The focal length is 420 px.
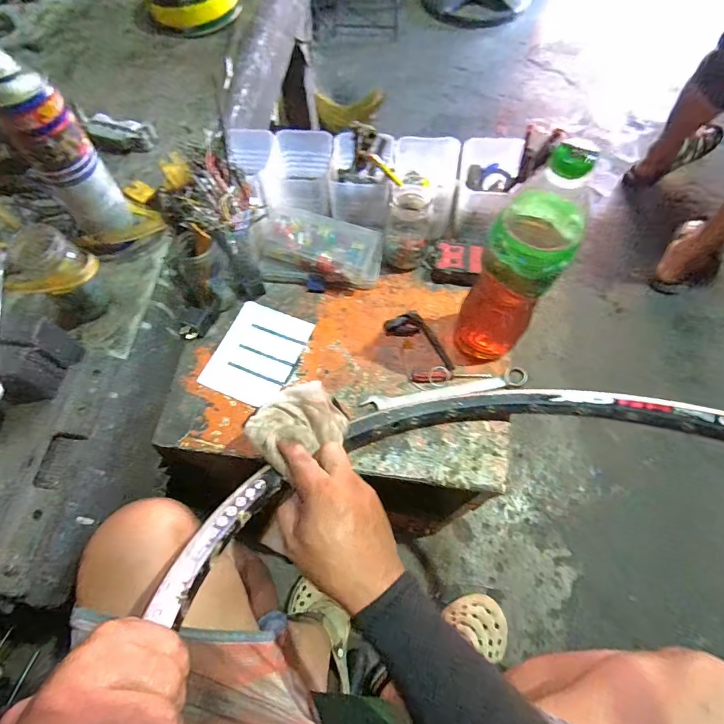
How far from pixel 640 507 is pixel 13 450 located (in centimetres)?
112.4

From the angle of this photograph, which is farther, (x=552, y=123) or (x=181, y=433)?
(x=552, y=123)

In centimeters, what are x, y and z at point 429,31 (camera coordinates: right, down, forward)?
(24.7, -124.7, 171.9)

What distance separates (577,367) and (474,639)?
0.694 m

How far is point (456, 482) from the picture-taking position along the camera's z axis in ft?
1.615

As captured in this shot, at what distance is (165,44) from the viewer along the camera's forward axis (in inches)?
30.99

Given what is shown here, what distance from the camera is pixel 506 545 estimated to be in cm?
89.6

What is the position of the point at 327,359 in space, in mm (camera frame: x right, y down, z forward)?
(-48, -1, 568)

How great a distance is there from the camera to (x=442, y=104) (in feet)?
5.236

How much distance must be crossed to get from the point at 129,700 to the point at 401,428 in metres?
0.354

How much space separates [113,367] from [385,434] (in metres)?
0.325

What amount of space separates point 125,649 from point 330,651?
0.607 meters

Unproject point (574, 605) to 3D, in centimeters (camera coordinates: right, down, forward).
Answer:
(42.1, 48.9, 84.7)

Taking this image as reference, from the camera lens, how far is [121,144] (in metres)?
0.621

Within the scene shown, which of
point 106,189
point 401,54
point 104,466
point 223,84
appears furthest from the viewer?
point 401,54

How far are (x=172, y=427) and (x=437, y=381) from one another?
342mm

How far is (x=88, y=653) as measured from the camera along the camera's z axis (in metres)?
0.202

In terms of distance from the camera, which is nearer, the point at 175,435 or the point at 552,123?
the point at 175,435

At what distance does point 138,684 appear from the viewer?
0.198 metres

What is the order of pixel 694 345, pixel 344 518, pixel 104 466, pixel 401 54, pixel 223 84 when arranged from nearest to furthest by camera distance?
pixel 344 518, pixel 104 466, pixel 223 84, pixel 694 345, pixel 401 54

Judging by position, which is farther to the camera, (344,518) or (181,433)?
(181,433)

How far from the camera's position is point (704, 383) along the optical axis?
1102 millimetres

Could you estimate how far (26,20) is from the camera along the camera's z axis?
32.10 inches
